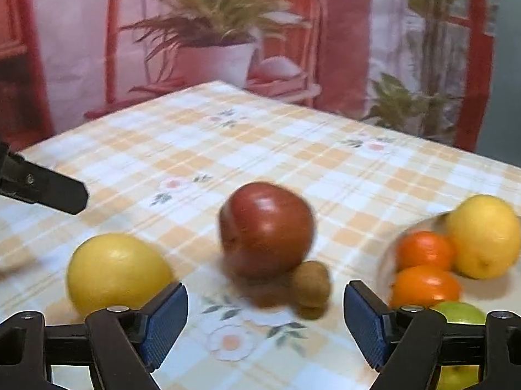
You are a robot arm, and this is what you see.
[request] From the camera's view, the large red apple at (267, 226) is on which side of the green apple at (457, 378): right or left?
A: right
B: left
[reply] B
[request] Quick one: tapping the large red apple at (267, 226) to move it farther from the lemon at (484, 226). right or left side, as seen in the image?
A: right
B: left
[reply] A
[request] For a loop over y counting up from 0 in top-left-origin pixel coordinates, which is reached first, the green apple at (457, 378) or the lemon?
A: the green apple
B: the lemon
[reply] B
[request] If you convert top-origin pixel y to y-up coordinates using y' = height - y, which has the larger y', the green apple at (457, 378) or the large red apple at (267, 226)?
A: the large red apple
B: the green apple
[reply] A
[request] Does the lemon come after or before the image centre in a right-to-left scan?
A: after
B: before
[reply] B
